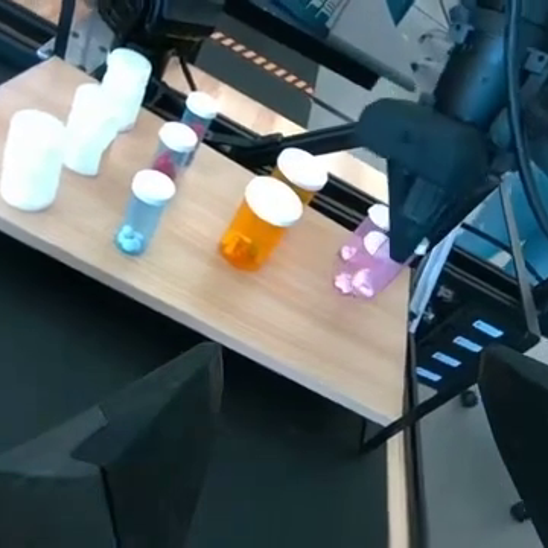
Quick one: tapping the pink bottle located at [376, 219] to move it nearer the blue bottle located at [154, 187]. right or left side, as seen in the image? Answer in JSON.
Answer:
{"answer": "right"}
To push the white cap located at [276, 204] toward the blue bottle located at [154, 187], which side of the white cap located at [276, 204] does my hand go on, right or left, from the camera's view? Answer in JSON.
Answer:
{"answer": "right"}
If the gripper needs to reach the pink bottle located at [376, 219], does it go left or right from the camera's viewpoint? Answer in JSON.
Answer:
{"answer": "right"}
